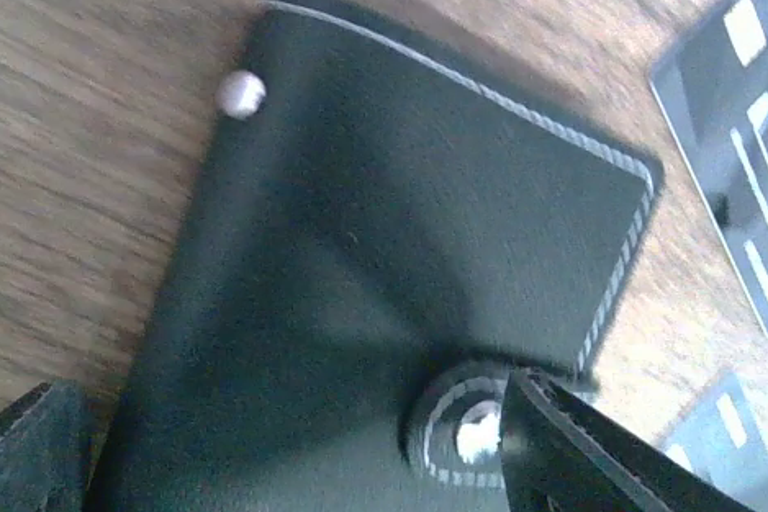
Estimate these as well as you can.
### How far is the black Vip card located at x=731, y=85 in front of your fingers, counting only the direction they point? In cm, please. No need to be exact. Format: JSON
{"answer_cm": 6}

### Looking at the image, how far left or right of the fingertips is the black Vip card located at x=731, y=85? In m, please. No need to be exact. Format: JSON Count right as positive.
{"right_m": 0.09}

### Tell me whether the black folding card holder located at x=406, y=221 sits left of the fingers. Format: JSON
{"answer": false}

